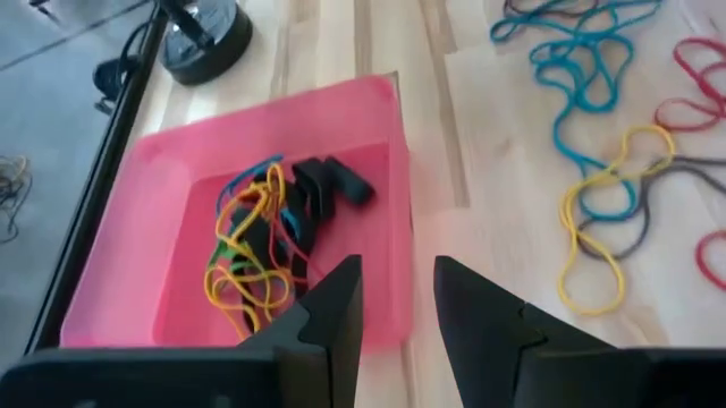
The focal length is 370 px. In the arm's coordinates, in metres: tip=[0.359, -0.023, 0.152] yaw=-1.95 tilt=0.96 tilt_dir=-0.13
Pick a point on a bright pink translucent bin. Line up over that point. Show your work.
Bright pink translucent bin: at (140, 306)
Spot straight below the gripper: (461, 357)
Gap right in the picture ≈ -0.260 m
Gap up in the picture ≈ 0.053 m
Picture right, in the arm's axes = (cos(yaw), sin(yaw)) = (cos(-1.95), sin(-1.95)) = (-0.370, -0.929)
Picture up, in the arm's axes = (-sin(yaw), cos(yaw)) = (0.929, -0.370)
Move = gap right * picture right + gap up * picture up = -0.260 * (-0.370, -0.929) + 0.053 * (0.929, -0.370) = (0.145, 0.222) m
New position = tip + move = (0.359, -0.023) + (0.145, 0.222) = (0.504, 0.199) m
Distance to move = sqrt(0.145^2 + 0.222^2) = 0.265 m
Lined up already (within 0.02 m)? 0.265 >= 0.02, so no
